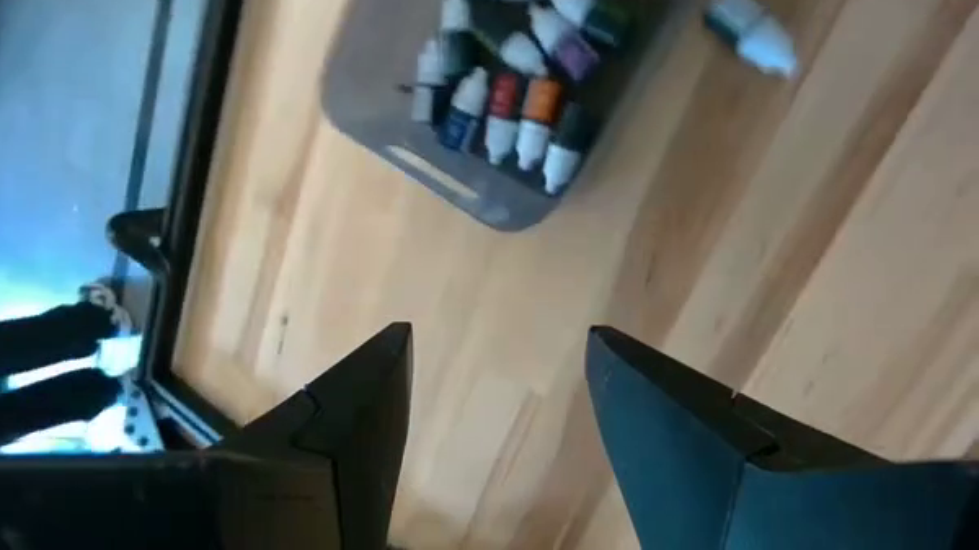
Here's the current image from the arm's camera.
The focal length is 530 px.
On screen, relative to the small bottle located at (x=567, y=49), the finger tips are lower.
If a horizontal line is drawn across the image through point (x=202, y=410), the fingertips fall above it.
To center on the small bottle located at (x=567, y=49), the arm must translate right.
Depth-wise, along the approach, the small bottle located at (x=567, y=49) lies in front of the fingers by 0.196 meters.
